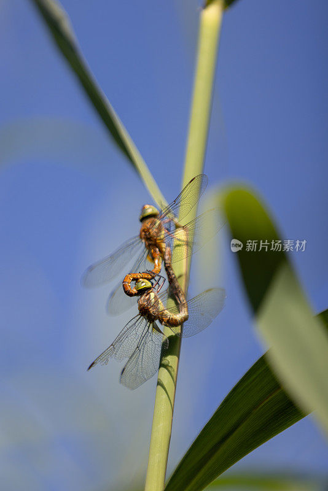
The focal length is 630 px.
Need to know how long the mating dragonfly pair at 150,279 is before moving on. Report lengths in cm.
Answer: About 10.9 cm, I think.
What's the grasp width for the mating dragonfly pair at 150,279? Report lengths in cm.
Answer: It's about 6.8 cm across.
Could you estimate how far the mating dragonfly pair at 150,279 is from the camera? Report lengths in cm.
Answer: It's roughly 32.1 cm from the lens.
